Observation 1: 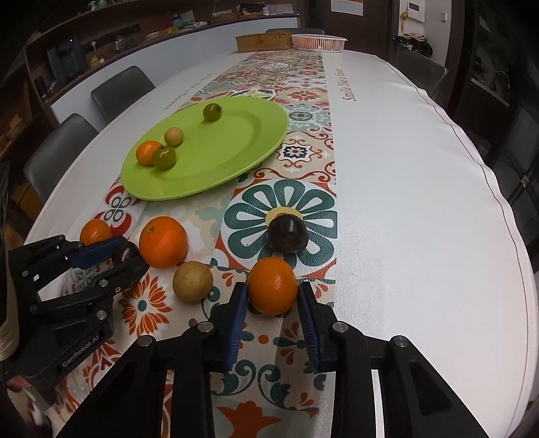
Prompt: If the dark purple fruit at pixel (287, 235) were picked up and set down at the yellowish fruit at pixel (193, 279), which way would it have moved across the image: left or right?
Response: left

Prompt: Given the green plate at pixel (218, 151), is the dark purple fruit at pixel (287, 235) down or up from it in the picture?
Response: down

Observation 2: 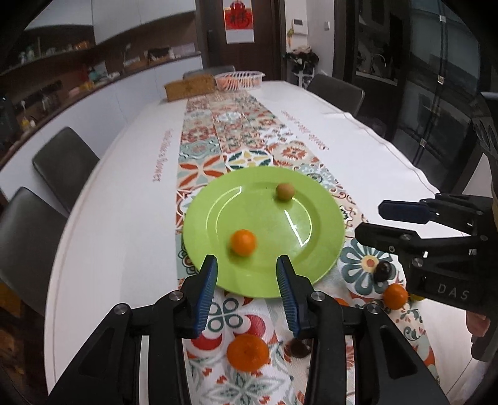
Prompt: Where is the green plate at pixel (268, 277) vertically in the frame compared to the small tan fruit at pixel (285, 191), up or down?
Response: down

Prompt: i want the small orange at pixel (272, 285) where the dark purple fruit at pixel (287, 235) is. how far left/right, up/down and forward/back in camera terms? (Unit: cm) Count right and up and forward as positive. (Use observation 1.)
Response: 1.0, 2.7, 2.4

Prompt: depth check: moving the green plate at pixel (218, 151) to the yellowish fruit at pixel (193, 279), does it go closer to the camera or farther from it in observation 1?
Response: closer

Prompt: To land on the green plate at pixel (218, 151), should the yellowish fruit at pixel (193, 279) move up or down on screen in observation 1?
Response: up

